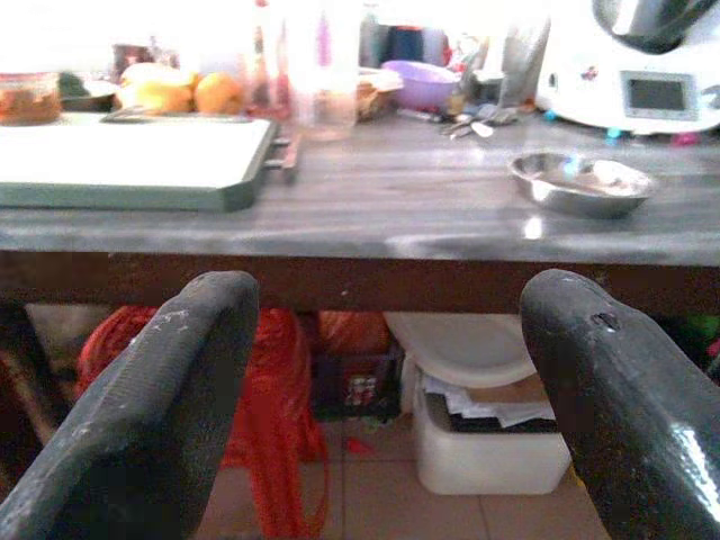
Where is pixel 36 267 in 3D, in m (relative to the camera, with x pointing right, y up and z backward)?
(-0.264, 0.002, -0.370)

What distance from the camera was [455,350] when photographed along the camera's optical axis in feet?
2.957

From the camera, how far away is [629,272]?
39.0cm

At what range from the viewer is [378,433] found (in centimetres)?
106.5

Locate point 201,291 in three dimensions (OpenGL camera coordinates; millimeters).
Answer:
(-28, -4, -80)

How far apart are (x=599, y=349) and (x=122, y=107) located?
76.8cm

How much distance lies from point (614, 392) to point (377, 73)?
76.7cm

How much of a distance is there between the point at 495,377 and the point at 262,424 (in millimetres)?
463

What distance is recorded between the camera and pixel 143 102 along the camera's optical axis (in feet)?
2.129

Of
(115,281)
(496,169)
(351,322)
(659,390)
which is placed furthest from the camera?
(351,322)

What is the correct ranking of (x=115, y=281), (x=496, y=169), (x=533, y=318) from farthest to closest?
(x=496, y=169) > (x=115, y=281) > (x=533, y=318)

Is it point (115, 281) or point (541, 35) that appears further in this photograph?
point (541, 35)

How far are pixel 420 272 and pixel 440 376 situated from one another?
52.9cm

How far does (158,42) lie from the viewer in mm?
817

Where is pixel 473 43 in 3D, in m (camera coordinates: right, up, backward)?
(0.217, 0.439, -0.879)

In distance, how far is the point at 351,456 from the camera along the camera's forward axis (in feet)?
3.318

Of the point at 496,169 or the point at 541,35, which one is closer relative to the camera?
the point at 496,169

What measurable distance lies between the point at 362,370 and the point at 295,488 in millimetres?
399

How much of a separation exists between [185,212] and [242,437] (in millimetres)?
318

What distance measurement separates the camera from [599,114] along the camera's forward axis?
71.7cm

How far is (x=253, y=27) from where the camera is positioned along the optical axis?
65.8 centimetres

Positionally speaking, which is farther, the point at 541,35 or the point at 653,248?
the point at 541,35

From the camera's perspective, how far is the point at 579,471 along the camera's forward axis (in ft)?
0.249
